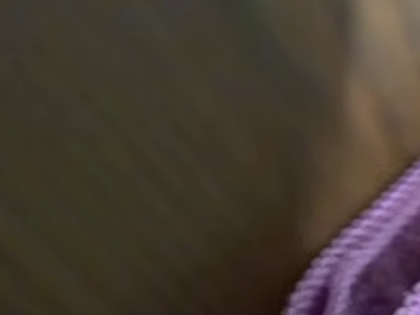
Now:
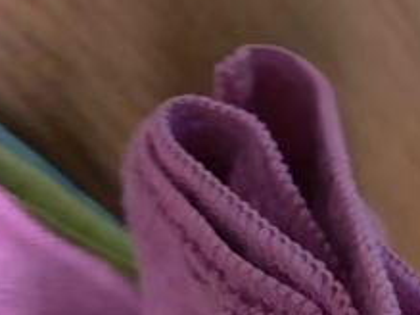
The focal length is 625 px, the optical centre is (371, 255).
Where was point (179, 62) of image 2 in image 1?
out of view
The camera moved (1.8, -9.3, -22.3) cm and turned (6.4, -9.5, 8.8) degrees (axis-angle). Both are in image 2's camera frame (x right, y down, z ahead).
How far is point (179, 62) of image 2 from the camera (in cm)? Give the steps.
Same point in image 1: out of view, so can't triangulate
Estimated depth ≈ 28.2 cm
